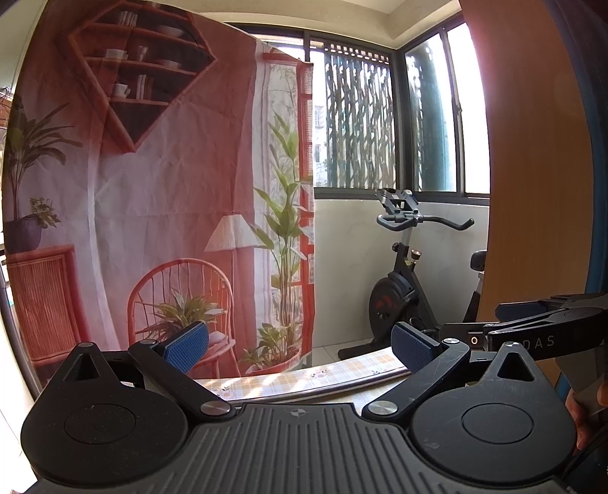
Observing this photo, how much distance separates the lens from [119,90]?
1.909 feet

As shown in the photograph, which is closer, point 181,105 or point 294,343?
point 181,105

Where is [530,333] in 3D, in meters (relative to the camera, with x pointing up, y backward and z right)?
(-0.048, -0.129, 0.145)

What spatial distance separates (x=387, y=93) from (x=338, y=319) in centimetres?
169.4

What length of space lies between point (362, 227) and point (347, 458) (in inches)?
71.62

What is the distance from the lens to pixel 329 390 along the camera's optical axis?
2.127ft

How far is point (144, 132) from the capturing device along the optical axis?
26.63 inches

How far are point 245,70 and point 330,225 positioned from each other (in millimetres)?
1075

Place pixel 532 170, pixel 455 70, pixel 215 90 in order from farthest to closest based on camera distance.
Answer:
pixel 455 70 > pixel 215 90 > pixel 532 170

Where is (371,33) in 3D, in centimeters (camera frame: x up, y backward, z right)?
(169.2, -160.9, 55.0)

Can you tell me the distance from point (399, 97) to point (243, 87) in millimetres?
1450

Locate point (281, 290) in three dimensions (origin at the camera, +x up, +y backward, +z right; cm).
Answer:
(-14.1, -121.3, -7.3)

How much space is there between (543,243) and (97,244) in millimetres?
1074

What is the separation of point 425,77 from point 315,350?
6.830 feet

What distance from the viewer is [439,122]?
157.2cm

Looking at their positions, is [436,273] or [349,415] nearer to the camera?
[349,415]

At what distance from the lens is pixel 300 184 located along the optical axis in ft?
4.05

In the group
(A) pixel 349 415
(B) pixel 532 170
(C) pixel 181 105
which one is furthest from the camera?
(C) pixel 181 105

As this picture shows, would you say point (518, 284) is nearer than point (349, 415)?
No

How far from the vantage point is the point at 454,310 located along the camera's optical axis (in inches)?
54.86

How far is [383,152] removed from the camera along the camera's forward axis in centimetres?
188.7

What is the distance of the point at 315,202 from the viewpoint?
171.5cm

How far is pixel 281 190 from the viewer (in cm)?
114.6
